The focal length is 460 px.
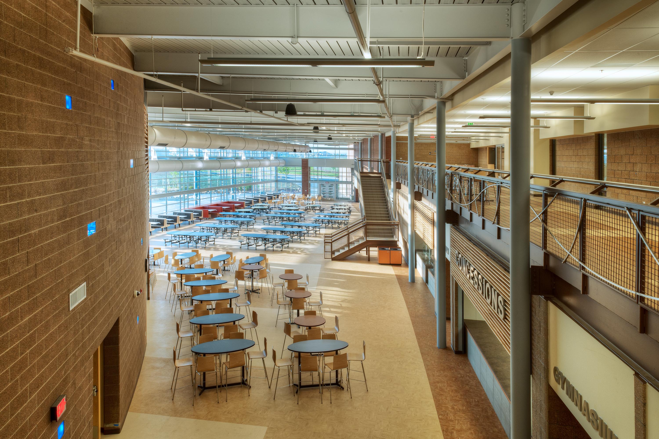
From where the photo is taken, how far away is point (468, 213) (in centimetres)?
813

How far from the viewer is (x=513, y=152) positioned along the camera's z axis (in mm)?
5051

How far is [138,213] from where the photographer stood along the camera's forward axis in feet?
28.9

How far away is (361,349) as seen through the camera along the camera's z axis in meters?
9.55

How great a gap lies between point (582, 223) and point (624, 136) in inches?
278

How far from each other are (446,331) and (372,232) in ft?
31.3

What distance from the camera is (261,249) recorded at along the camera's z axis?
830 inches

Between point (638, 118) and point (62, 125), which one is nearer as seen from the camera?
point (62, 125)

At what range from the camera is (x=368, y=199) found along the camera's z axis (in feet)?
76.3

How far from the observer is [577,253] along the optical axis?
4.16 meters

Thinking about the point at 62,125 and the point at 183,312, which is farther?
the point at 183,312

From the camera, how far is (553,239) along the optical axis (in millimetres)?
4793

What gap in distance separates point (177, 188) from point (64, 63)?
25.0 m

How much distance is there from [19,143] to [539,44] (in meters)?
4.92

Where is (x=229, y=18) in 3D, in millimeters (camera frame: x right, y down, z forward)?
(-1163, -2348, 5387)

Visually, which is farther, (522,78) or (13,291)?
(522,78)

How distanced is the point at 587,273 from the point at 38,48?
487cm

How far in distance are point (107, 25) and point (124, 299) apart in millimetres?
4011

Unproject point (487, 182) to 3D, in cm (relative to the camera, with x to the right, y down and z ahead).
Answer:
(240, -56, 700)

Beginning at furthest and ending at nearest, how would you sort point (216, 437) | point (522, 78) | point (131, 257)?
point (131, 257), point (216, 437), point (522, 78)

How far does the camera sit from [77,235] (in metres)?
4.76

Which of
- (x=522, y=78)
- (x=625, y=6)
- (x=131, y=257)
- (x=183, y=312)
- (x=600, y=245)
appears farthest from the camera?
(x=183, y=312)

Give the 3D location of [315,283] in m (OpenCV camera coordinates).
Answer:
(-0.45, 2.07, 14.97)
